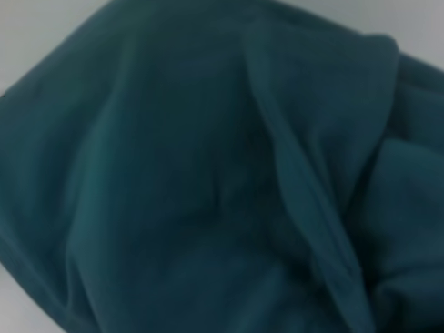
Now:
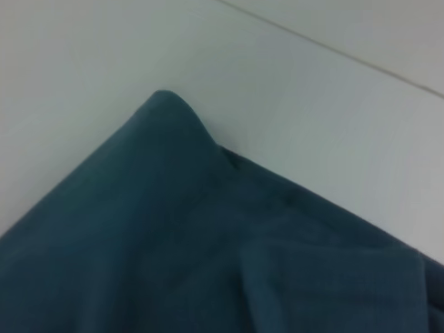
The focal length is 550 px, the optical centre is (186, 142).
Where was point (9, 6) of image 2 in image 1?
out of view
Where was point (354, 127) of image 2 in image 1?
out of view
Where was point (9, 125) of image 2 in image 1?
out of view
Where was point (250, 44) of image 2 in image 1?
out of view
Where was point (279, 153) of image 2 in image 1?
out of view
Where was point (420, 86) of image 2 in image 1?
out of view
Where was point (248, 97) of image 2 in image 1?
out of view
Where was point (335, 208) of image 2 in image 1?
[333, 24]
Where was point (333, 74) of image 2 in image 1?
out of view
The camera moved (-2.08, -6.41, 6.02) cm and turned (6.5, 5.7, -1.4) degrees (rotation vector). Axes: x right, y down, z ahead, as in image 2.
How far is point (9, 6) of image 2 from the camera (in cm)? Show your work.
Match in image 1: out of view, so can't triangulate
Depth by eye ≈ 42.7 cm
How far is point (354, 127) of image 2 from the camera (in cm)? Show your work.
Match in image 1: out of view, so can't triangulate
Depth by eye ≈ 31.6 cm
